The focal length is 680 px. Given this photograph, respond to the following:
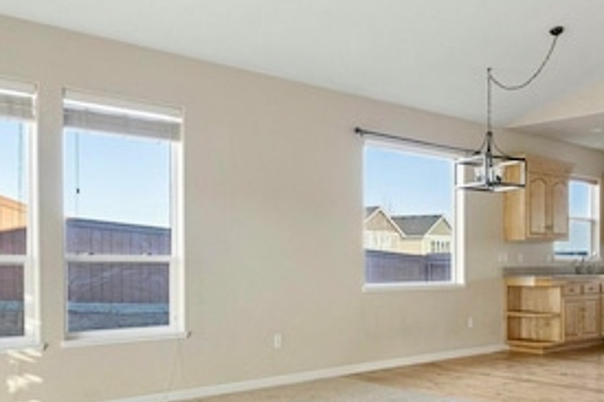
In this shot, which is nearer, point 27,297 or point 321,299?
point 27,297

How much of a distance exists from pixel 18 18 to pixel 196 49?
1180 millimetres

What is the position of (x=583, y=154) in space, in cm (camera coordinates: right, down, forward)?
(386, -66, 893)

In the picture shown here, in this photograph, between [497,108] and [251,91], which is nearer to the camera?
[251,91]

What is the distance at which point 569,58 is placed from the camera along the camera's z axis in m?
6.44

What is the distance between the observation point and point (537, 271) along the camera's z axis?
8.28m

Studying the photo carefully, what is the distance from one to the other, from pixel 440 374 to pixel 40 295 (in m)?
3.41

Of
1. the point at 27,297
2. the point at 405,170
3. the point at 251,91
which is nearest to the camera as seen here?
the point at 27,297

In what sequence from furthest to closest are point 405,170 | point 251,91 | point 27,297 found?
point 405,170
point 251,91
point 27,297

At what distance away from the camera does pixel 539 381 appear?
5.76 m

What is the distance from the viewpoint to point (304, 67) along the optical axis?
617 cm

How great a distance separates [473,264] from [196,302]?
3.40 meters

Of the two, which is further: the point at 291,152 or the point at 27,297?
the point at 291,152

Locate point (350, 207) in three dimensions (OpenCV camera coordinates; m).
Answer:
(0.50, 0.07, 6.70)

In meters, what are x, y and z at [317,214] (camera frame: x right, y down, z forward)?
(0.18, 0.13, 6.46)

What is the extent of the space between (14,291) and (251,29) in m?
2.51

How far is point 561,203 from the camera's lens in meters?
8.24

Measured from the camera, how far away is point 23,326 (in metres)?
5.23

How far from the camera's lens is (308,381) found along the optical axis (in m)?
6.21

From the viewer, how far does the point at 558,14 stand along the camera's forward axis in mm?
5657

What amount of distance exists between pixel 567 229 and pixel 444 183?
1942mm

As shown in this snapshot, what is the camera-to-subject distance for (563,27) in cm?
586

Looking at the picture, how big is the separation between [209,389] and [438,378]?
2001 millimetres
